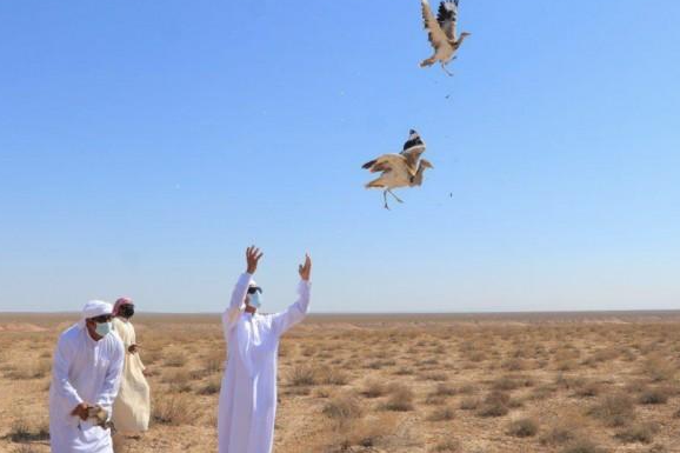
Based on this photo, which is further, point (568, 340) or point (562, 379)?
point (568, 340)

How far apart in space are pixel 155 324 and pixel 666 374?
62.5 metres

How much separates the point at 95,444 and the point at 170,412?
4936 mm

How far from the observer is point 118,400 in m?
8.16

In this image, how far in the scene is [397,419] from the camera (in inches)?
467

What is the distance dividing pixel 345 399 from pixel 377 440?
11.1 feet

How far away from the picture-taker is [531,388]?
15.8m

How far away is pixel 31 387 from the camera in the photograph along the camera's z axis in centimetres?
1480

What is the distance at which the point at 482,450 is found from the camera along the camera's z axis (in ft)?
31.8

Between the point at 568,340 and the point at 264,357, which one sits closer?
the point at 264,357

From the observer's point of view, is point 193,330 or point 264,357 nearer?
point 264,357

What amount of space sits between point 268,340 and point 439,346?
927 inches

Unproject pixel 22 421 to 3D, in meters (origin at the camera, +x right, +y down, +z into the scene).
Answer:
(-4.85, 2.99, 10.27)

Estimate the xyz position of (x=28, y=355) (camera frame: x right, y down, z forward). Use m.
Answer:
(-10.31, 4.30, 22.26)

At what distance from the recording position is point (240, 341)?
585 centimetres

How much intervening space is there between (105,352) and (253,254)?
174cm

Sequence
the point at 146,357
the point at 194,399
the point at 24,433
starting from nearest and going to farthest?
the point at 24,433
the point at 194,399
the point at 146,357

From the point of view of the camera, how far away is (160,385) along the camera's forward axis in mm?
15665

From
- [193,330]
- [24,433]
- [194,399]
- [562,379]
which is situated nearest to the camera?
[24,433]

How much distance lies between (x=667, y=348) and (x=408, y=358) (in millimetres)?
10665

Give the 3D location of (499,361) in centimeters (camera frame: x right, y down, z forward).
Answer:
(494, 422, 2191)

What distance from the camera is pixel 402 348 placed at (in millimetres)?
28392

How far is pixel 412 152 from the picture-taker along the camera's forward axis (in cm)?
535
